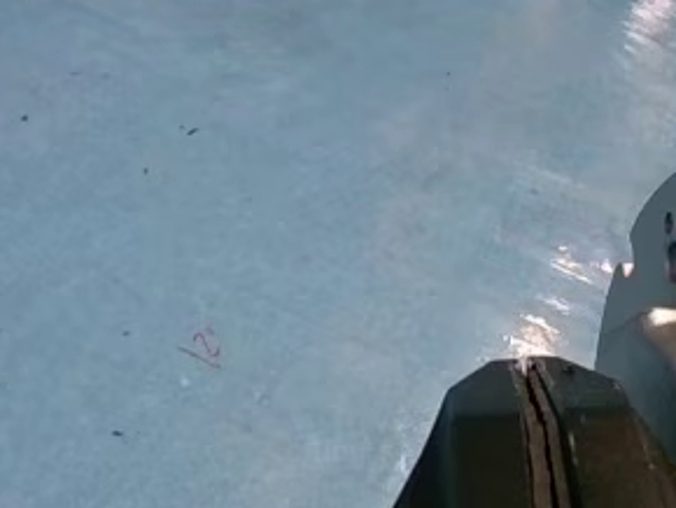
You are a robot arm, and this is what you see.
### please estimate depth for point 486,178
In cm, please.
roughly 30.3 cm

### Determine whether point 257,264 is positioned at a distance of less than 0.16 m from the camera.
no

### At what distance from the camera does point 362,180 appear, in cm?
roughly 29.0 cm

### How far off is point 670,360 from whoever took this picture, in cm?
roughly 9.8 cm

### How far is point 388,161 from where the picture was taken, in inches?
roughly 11.7 in

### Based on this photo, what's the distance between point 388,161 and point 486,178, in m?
roughly 0.033 m

